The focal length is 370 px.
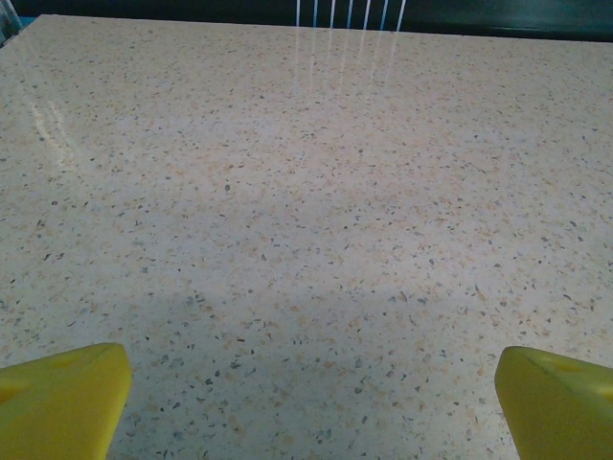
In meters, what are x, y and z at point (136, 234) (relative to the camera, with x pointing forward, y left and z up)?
(0.205, 0.094, -0.003)

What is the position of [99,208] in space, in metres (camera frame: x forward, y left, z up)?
(0.216, 0.121, 0.012)

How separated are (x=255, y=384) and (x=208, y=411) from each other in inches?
0.82

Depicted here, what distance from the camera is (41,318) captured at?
0.560 feet

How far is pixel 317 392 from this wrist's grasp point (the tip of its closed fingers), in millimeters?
71

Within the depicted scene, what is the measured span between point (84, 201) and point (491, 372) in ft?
0.77

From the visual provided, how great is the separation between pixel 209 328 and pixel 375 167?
149mm

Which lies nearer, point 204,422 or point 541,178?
point 204,422

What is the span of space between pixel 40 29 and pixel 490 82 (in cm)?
43.5

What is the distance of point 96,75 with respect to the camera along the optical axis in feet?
1.03

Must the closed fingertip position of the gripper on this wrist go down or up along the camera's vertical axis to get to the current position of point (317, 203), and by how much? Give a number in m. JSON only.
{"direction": "up", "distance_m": 0.050}

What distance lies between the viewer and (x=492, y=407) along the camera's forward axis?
15.4cm

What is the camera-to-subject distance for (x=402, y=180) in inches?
9.55

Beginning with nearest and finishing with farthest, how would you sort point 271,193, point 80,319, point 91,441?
point 91,441, point 80,319, point 271,193

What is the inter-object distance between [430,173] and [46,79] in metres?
0.32

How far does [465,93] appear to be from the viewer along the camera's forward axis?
0.32 m

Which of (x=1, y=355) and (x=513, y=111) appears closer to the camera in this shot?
(x=1, y=355)

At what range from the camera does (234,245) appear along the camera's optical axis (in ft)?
0.67

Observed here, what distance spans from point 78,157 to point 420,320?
23.5cm

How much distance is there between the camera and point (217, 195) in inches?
8.94

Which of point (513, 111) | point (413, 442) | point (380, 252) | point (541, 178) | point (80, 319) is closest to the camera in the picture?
point (413, 442)

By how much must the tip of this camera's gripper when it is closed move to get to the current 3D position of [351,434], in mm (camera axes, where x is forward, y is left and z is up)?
(52, -17, -46)

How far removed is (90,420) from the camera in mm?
80

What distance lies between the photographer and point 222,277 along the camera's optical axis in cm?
18.9

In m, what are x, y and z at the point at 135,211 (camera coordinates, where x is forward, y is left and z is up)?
(0.216, 0.099, 0.011)

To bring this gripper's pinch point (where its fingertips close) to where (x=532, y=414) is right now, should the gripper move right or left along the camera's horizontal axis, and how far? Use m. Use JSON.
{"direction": "right", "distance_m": 0.048}

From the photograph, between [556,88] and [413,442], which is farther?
[556,88]
